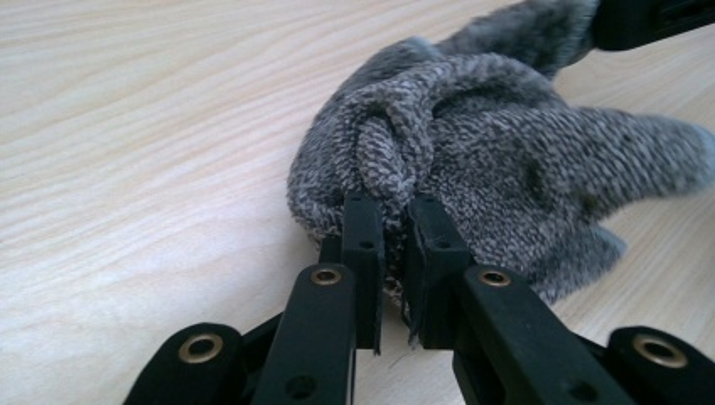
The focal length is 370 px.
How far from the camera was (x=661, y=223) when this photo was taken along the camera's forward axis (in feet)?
0.654

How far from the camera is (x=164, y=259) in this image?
5.50 inches

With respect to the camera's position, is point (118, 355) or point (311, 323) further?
point (118, 355)

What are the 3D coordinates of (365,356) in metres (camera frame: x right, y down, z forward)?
(0.003, 0.057, 0.134)

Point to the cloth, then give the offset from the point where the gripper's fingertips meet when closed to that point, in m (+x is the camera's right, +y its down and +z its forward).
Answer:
[508,142], offset (0.029, -0.023, -0.020)

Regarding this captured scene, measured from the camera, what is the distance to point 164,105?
17.9 cm

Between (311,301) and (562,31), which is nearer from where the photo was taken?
(311,301)

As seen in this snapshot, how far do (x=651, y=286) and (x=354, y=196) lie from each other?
0.550 feet

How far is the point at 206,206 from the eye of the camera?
154 mm

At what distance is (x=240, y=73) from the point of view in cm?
20.1

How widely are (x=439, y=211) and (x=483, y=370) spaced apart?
3.7cm

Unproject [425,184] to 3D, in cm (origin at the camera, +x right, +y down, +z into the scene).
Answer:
(1.9, -0.5, 10.3)

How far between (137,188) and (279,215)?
2.36 inches

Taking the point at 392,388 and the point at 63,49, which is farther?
the point at 63,49

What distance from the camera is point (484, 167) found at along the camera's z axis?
97 mm

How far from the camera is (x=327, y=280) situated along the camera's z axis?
7.1cm

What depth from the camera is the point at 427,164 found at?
0.321ft

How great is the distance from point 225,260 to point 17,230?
7.6 centimetres
